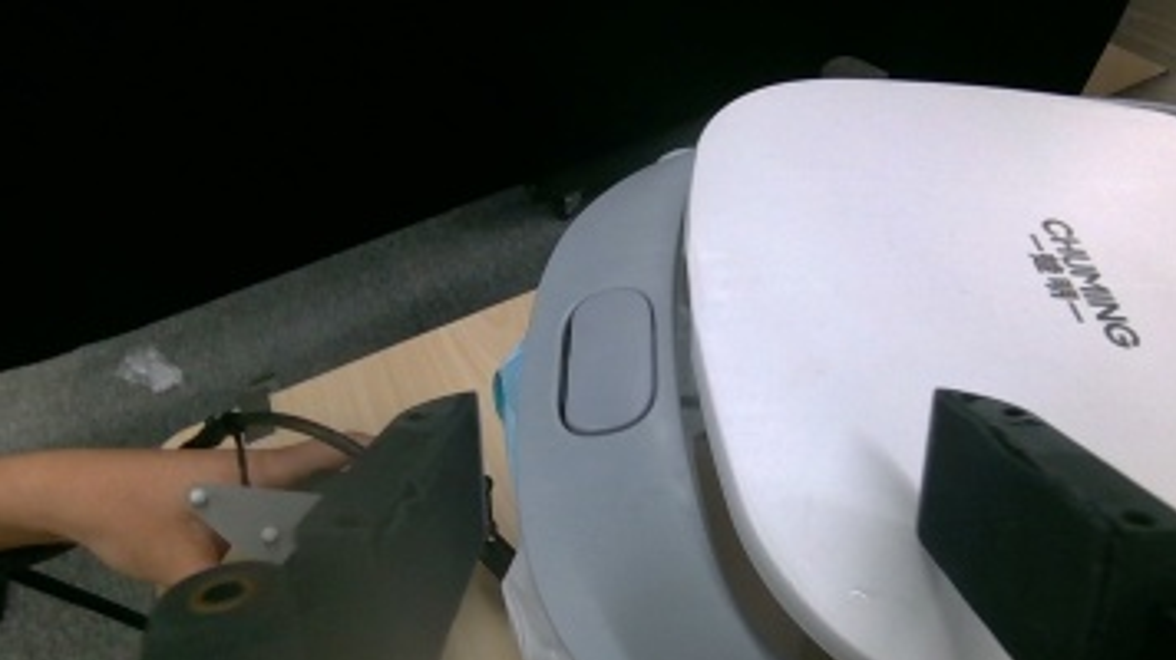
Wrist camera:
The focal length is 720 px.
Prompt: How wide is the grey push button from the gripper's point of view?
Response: 2.0 cm

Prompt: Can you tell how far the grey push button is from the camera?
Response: 16.1 cm

